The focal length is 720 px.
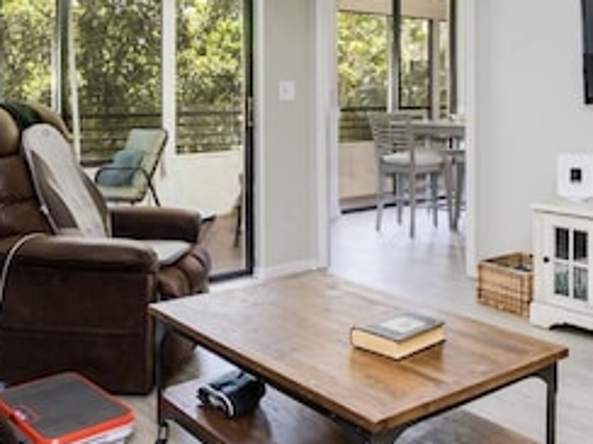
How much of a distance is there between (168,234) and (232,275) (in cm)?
121

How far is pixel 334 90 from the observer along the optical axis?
15.8 ft

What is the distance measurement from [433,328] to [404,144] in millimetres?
4079

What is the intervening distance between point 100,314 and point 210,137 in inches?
73.2

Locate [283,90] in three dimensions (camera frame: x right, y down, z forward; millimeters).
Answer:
(-84, -864, 4592)

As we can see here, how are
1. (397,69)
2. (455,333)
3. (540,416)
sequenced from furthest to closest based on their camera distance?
(397,69) > (540,416) > (455,333)

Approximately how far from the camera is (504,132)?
4324 mm

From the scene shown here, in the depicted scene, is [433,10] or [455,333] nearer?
[455,333]

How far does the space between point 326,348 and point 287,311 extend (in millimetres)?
336

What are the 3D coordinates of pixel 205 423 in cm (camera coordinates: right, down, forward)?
(-27, 58, 226)

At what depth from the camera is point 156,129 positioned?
4.22 m

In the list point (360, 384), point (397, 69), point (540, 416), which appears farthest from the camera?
point (397, 69)

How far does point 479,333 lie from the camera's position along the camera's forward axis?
2178 mm

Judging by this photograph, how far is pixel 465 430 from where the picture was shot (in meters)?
2.20

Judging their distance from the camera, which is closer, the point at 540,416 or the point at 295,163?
the point at 540,416

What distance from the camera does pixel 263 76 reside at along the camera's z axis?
176 inches

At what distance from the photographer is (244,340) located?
212cm

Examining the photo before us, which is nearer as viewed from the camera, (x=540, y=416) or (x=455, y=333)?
(x=455, y=333)

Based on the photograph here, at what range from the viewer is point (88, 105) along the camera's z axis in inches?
154

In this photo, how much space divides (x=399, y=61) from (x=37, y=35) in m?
4.10

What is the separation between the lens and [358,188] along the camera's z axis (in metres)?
7.27

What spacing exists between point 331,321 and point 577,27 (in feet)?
8.25

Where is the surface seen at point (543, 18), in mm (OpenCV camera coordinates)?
(1430, -1183, 3981)
